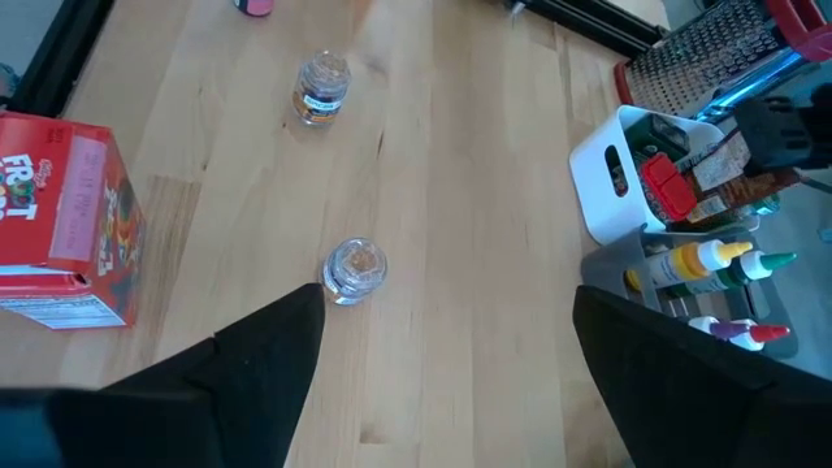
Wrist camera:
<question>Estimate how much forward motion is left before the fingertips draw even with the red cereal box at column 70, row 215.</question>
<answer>6.4 cm.</answer>
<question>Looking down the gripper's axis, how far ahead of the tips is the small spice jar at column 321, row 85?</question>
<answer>25.5 cm.</answer>
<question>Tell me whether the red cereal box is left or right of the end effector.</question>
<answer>Left.</answer>
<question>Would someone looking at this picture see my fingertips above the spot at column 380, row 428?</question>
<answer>Yes.</answer>
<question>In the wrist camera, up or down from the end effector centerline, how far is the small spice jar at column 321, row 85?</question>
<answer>Up by 4.7 cm.</answer>
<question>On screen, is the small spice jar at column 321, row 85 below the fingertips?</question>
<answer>No.</answer>
